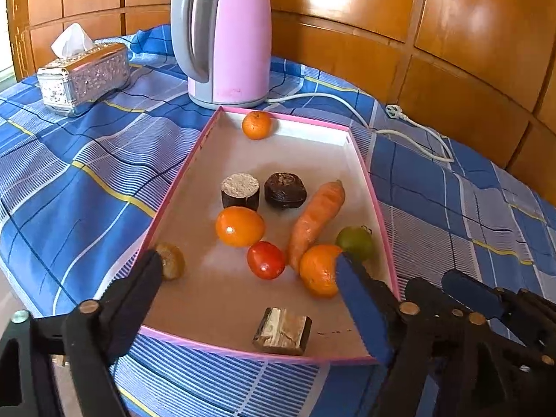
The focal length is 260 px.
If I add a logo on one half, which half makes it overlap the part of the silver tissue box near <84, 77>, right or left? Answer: Left
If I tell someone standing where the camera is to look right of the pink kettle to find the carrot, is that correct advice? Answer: Yes
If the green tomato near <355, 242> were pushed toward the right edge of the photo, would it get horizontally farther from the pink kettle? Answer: Yes
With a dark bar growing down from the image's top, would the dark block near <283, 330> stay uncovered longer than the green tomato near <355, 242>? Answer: Yes
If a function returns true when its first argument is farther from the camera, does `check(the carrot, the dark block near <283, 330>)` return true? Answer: Yes
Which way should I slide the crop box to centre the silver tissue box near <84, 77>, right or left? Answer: Left
